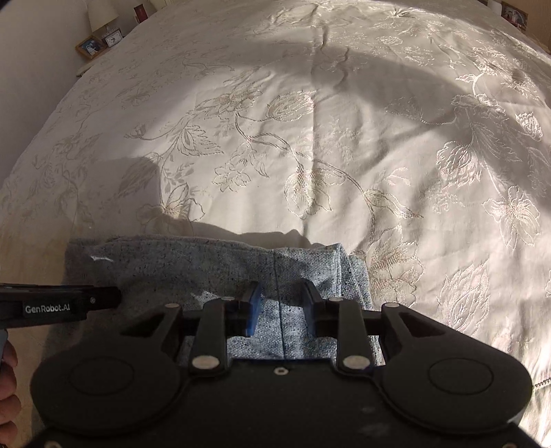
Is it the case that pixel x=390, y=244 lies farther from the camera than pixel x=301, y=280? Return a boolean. true
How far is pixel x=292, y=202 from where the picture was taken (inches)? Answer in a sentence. Pixel x=292, y=202 appears at a camera distance of 8.2 inches.
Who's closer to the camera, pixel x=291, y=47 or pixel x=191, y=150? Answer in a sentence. Looking at pixel x=291, y=47 and pixel x=191, y=150, what sits nearer the lens is pixel x=191, y=150.
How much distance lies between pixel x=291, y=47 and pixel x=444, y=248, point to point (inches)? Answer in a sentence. The Euclidean distance from pixel x=291, y=47 to pixel x=444, y=248 measures 15.4 inches.
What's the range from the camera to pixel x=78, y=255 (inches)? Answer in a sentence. The distance from the camera to pixel x=78, y=255 is 6.8 inches.
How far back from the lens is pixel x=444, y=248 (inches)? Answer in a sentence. The range from the camera to pixel x=444, y=248 is 6.8 inches.
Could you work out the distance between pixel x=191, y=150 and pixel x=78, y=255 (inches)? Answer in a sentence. Pixel x=191, y=150 and pixel x=78, y=255 sit about 6.2 inches from each other.
